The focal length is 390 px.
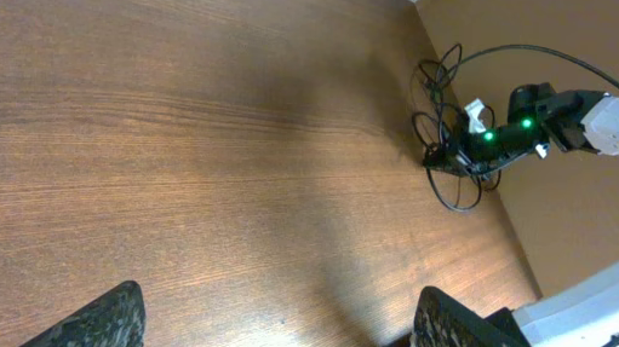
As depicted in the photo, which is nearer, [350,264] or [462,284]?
[350,264]

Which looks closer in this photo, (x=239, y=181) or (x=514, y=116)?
(x=239, y=181)

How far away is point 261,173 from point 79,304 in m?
0.243

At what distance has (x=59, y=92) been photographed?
35.7cm

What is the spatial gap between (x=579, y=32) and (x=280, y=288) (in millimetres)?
828

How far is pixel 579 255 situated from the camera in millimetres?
849

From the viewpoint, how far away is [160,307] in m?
0.348

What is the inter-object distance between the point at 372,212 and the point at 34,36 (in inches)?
18.80

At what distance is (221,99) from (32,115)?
0.210 meters

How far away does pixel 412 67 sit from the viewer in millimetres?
910

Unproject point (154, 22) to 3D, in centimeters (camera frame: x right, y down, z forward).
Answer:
(-18.8, -18.4, 46.3)

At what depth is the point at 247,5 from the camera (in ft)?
1.955

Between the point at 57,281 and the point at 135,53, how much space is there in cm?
25.4

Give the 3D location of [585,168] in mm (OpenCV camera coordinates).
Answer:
(569, -10, 837)

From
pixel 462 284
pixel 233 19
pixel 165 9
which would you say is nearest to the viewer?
pixel 165 9

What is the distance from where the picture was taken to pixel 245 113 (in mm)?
507

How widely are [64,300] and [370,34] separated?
73.8 centimetres

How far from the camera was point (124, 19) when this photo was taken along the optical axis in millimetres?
435

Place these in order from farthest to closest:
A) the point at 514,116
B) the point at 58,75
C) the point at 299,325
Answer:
1. the point at 514,116
2. the point at 299,325
3. the point at 58,75

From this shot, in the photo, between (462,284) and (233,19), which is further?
(462,284)

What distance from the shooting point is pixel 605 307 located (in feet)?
1.285

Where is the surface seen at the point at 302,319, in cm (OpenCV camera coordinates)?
(-0.9, 16.6, 44.8)

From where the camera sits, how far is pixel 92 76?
385 millimetres
